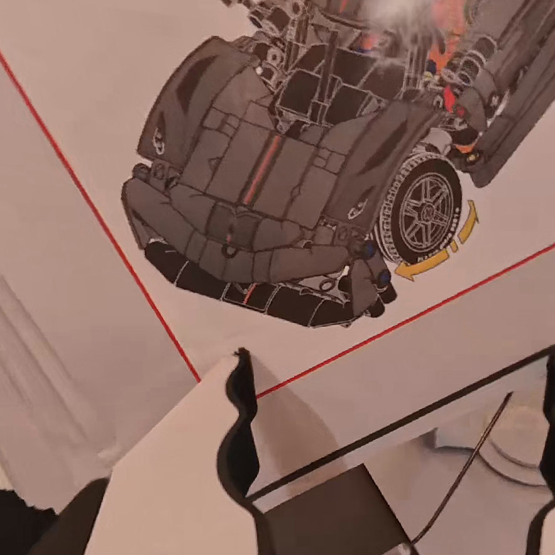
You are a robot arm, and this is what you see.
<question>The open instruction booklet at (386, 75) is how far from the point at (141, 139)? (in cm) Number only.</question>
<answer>6.6</answer>
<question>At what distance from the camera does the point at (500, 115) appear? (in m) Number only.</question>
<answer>0.149</answer>
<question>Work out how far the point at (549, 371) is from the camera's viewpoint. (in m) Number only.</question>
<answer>0.109</answer>
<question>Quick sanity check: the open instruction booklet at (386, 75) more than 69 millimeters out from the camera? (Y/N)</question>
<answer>Y.</answer>
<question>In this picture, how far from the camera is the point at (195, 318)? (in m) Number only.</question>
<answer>0.145</answer>
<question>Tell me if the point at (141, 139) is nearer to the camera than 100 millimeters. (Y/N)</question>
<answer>N.</answer>
